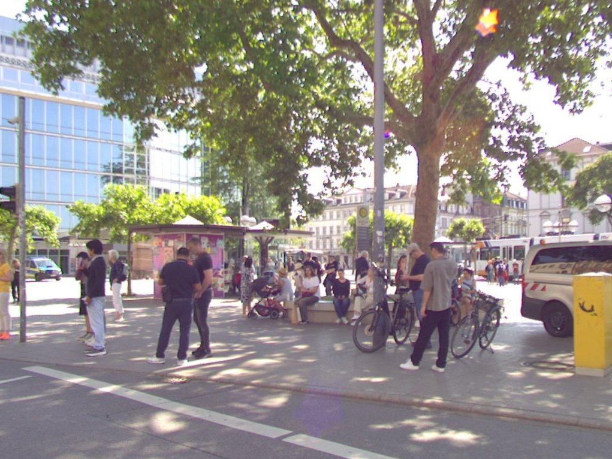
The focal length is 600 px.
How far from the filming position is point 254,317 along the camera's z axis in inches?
611

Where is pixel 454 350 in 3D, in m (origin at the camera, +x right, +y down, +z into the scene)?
(2.28, 1.79, 9.01)

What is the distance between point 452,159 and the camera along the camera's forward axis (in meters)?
18.0

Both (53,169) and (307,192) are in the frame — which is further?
(53,169)

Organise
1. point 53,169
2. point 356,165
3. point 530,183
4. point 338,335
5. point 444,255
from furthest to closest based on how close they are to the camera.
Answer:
1. point 53,169
2. point 356,165
3. point 530,183
4. point 338,335
5. point 444,255

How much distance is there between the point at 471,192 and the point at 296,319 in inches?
282

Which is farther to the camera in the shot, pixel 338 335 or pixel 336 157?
pixel 336 157

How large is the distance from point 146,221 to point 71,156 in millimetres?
57575

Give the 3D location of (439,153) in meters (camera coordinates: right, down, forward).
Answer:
(3.60, -1.98, 16.07)

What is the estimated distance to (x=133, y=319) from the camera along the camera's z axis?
16.0 meters

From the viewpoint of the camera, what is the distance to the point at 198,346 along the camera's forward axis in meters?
9.30

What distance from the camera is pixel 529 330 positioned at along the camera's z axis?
12.3 metres

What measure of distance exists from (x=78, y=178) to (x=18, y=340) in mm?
70763

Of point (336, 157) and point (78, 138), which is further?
point (78, 138)

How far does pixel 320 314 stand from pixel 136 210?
48.9ft

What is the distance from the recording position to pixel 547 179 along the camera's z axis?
13779 mm

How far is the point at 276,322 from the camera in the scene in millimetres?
14582

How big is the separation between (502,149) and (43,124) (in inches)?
2804

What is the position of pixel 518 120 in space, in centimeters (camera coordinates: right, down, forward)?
(501, -248, 1405)

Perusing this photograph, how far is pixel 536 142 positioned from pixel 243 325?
815 cm

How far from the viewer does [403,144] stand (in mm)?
22100

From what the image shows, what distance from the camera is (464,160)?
54.6ft

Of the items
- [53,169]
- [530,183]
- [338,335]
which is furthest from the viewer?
[53,169]
